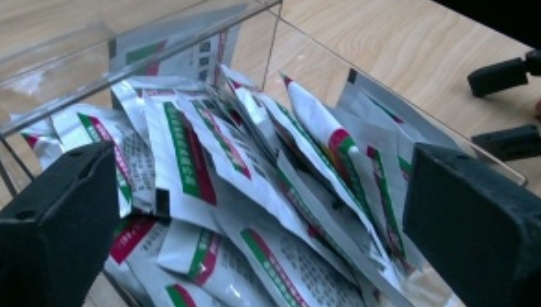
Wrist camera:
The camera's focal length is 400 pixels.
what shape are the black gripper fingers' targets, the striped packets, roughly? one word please rectangular
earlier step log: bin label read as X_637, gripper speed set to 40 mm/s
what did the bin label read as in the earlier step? X_637
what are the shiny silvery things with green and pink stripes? small sealed packets
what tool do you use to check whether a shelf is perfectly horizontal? a spirit level
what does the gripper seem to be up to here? picking items from a clear bin
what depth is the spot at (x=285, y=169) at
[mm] 142 mm
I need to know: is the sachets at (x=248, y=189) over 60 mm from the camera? yes
